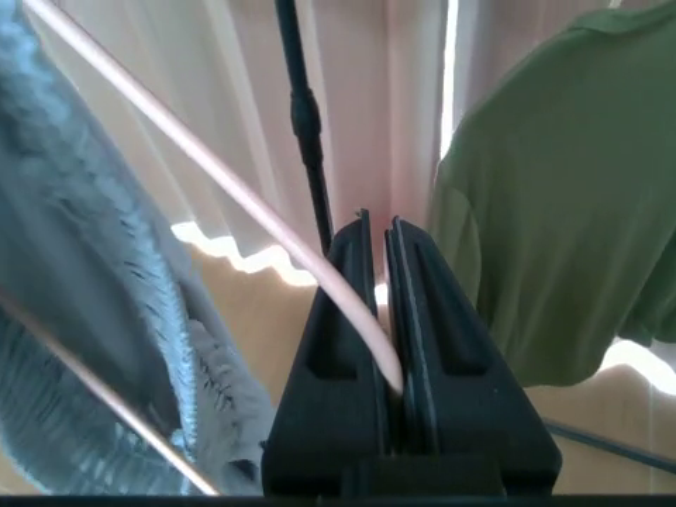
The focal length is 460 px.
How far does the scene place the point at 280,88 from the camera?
2.486ft

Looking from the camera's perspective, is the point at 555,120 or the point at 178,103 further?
the point at 178,103

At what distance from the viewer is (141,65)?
79.4 cm

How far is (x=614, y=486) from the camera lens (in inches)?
37.06

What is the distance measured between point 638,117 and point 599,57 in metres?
0.073

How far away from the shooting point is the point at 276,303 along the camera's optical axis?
1238 millimetres

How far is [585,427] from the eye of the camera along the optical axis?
0.998 metres

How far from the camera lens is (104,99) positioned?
3.039 feet

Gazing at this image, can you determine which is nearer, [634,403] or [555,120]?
[555,120]

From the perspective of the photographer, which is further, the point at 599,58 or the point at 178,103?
the point at 178,103

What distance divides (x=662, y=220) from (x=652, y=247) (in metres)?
0.036

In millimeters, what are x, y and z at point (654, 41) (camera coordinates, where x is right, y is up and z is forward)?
(236, 159, 333)

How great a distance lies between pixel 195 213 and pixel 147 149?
0.223 metres

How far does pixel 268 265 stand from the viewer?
131.2 cm

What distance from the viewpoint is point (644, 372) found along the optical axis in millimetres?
1044

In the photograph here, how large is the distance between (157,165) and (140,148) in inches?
2.18

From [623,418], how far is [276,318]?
0.849 meters

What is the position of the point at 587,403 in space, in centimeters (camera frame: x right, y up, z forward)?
(57.3, -34.3, 102.6)

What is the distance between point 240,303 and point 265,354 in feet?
0.574

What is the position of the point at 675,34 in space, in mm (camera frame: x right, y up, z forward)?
(247, 160, 325)

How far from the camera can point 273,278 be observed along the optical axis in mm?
1288
